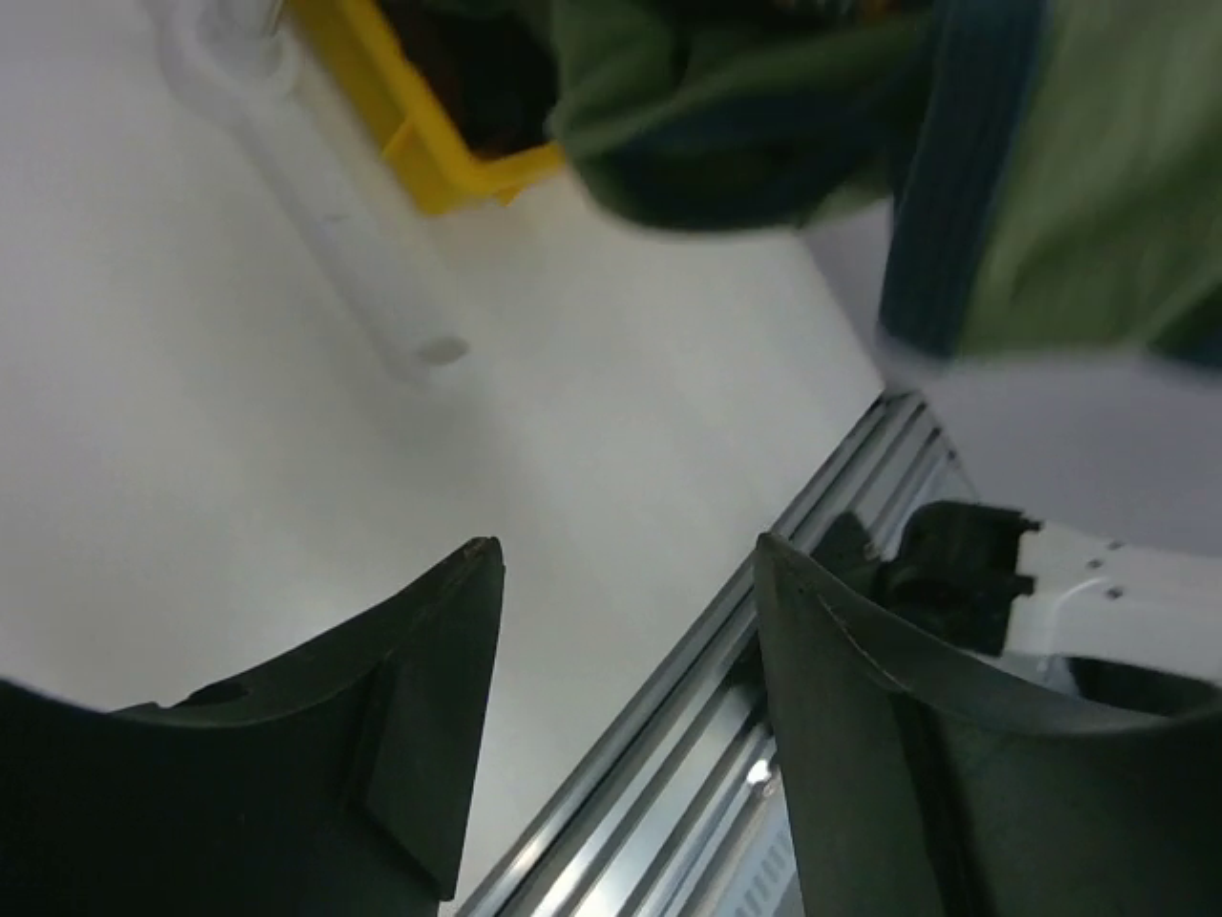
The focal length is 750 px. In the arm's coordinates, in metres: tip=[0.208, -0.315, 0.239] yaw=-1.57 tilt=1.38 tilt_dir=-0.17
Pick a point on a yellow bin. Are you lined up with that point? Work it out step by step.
Yellow bin: at (417, 138)
Going straight down, the gripper lands at: (282, 685)
Error right in the picture ≈ -0.002 m
Error up in the picture ≈ 0.263 m
Picture right, in the arm's axes = (cos(yaw), sin(yaw)) = (cos(-1.57), sin(-1.57)) = (0.001, -1.000)
Picture up, in the arm's axes = (-sin(yaw), cos(yaw)) = (1.000, 0.001)
Move = error right × picture right + error up × picture up = -0.002 × (0.001, -1.000) + 0.263 × (1.000, 0.001) = (0.263, 0.002) m
Target = tip + move = (0.208, -0.315) + (0.263, 0.002) = (0.471, -0.313) m
Distance to move = √(0.263² + 0.002²) = 0.263 m
Lined up (within 0.02 m)? 0.263 ≥ 0.02, so no
